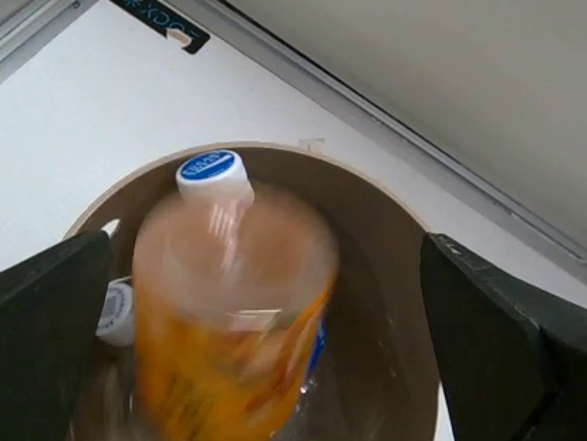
Question: Does the point at [309, 219] or the point at [515, 424] sit farther from the camera?
Answer: the point at [309, 219]

Question: Tell which is farther away: the point at [88, 155] or the point at [198, 261].
Answer: the point at [88, 155]

Question: Please tell me the depth of the point at [519, 234] as seen from the camera. (Unit: meters) Roughly is fine.
Answer: roughly 0.58 m

Question: Between the point at [464, 51] and the point at [53, 403], which is at greater depth?
Answer: the point at [464, 51]

